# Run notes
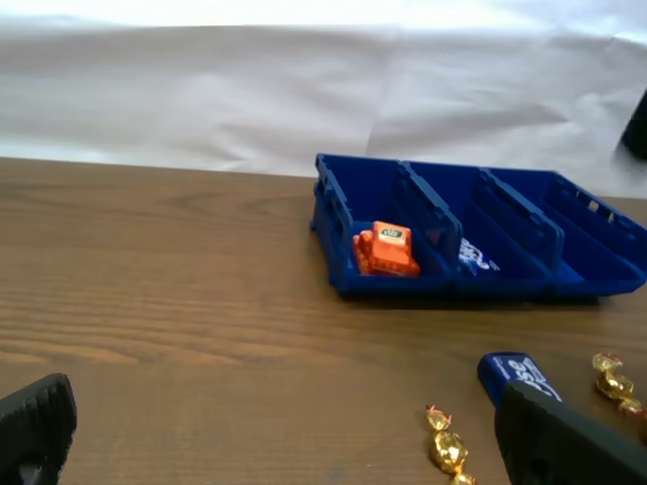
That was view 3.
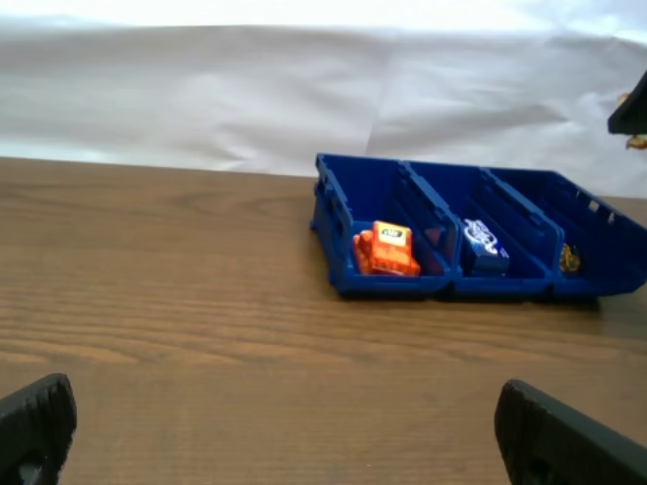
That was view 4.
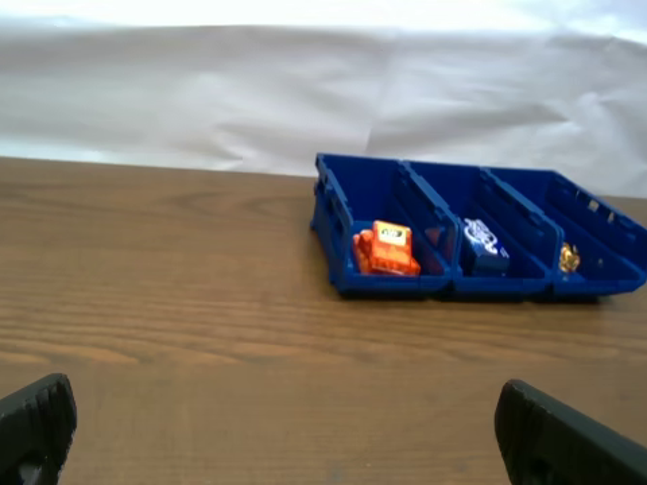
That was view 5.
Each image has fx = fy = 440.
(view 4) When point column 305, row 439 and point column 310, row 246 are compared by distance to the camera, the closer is point column 305, row 439.
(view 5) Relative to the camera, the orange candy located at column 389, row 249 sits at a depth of 40 cm.
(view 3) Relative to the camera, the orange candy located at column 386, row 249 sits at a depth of 40 cm.
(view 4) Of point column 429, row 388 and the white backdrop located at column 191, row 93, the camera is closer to point column 429, row 388.
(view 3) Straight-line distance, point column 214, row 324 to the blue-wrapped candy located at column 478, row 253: 29 cm.
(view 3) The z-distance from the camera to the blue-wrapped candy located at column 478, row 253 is 49 cm.
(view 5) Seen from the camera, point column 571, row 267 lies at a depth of 49 cm.
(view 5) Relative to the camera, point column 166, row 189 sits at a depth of 53 cm.
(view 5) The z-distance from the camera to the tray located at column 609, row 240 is 47 cm.
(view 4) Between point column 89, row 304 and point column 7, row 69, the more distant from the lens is point column 7, row 69.
